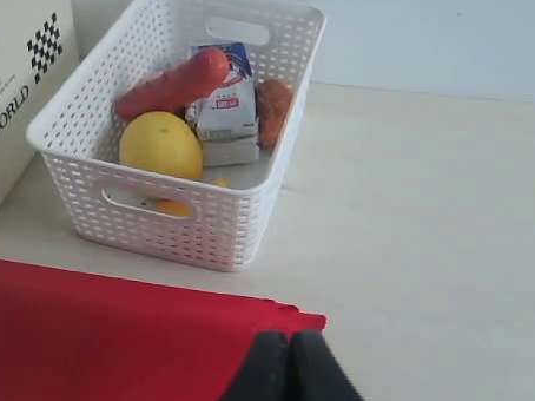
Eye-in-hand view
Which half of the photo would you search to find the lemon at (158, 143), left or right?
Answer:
left
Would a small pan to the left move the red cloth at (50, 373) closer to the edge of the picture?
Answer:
no
